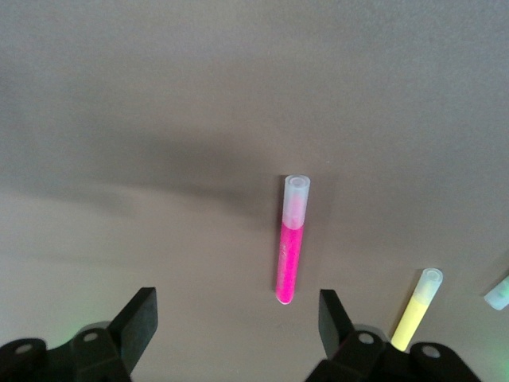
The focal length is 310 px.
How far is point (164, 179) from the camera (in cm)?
19.9
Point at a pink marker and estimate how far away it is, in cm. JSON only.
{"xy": [296, 183], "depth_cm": 19.8}
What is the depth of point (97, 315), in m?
0.309
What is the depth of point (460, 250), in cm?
24.5
